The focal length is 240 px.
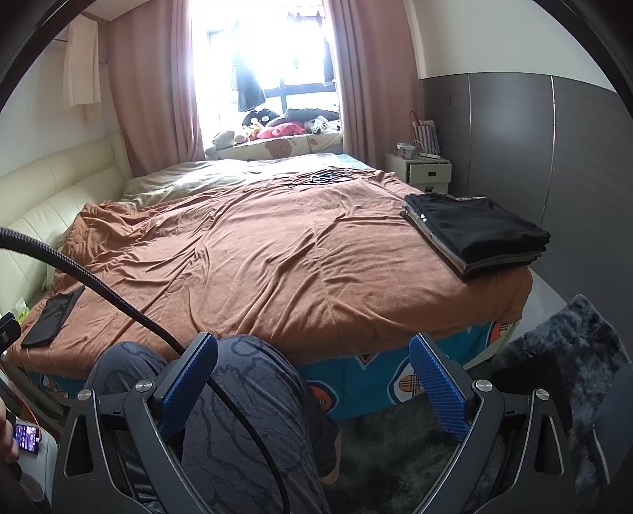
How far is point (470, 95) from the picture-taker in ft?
2.637

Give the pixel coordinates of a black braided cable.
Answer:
(99,289)

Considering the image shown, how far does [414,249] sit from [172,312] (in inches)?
15.57

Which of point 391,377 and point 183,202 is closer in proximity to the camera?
point 391,377

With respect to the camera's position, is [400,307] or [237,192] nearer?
[400,307]

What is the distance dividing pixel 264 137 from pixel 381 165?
712mm

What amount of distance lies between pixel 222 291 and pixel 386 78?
142.6 centimetres

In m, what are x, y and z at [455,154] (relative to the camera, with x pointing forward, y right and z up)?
(1.102, 0.771, 0.637)

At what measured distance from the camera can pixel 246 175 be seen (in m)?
0.920

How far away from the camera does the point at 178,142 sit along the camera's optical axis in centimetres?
104.5

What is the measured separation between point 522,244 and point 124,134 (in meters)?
1.695

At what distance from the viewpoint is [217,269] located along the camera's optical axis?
1.281ft

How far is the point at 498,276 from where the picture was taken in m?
0.327

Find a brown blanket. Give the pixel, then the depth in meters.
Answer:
[277,257], 0.405 meters

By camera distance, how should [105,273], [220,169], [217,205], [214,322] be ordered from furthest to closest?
1. [220,169]
2. [217,205]
3. [105,273]
4. [214,322]

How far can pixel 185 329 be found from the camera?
0.281 m

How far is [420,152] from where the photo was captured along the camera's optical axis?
1.236 m

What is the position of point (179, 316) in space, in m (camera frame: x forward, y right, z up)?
(0.303, -0.191, -0.066)

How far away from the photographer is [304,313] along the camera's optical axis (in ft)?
0.972
